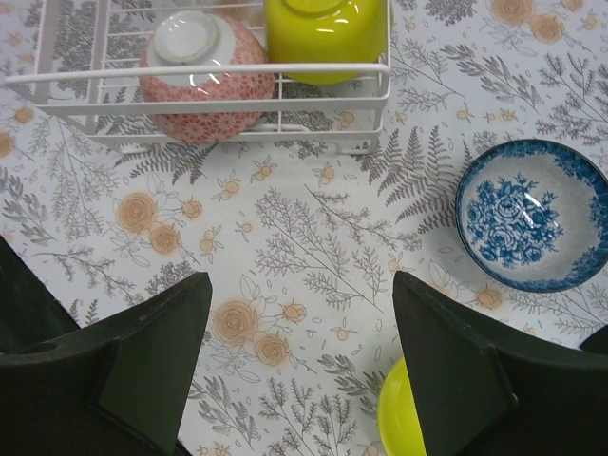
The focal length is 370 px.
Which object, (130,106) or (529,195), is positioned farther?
(529,195)

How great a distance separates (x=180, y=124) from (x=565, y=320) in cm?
36.0

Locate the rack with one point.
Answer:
(95,79)

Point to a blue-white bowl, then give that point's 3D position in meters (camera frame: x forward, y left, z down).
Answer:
(530, 214), at (0.322, -0.197, -0.016)

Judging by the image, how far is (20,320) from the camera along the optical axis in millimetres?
359

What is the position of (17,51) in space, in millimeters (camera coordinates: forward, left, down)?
(409, 318, -200)

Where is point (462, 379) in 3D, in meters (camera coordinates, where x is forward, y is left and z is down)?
(0.084, -0.036, 0.033)

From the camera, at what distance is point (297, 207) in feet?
1.16

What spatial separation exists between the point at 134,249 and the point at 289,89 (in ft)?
0.72

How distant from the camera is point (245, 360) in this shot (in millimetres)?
334

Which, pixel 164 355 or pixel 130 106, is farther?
pixel 130 106

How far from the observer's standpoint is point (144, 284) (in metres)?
0.35

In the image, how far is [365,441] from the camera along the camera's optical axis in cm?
31.5

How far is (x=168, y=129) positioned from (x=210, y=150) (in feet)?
0.22

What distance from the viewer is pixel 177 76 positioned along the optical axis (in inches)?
10.73

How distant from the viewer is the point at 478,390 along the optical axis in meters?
0.08

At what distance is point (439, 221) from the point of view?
0.34 meters

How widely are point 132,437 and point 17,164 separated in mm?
417

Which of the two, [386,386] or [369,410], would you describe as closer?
[386,386]
